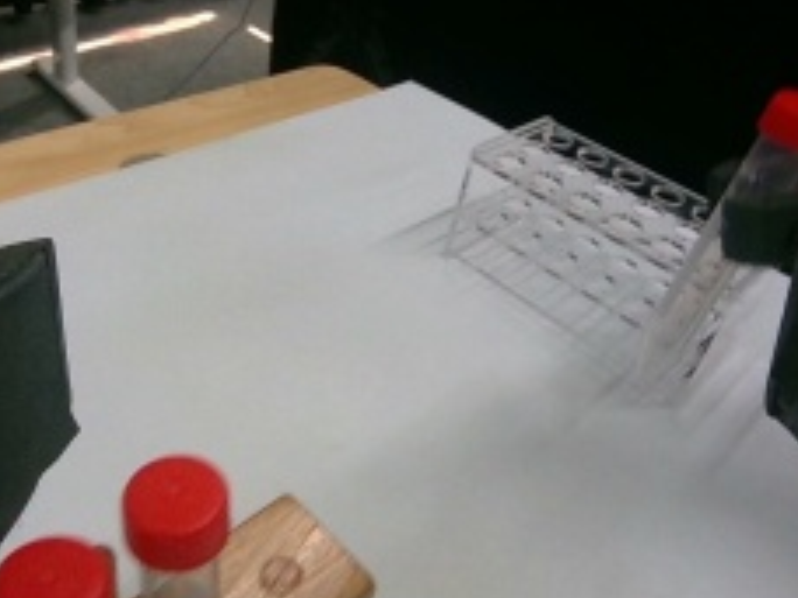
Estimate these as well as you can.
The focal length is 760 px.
Would a ruler show the red cap at column 173, row 491 as wider than 3 cm? No.
i need the depth for the red cap at column 173, row 491
[cm] No need to be exact. 15
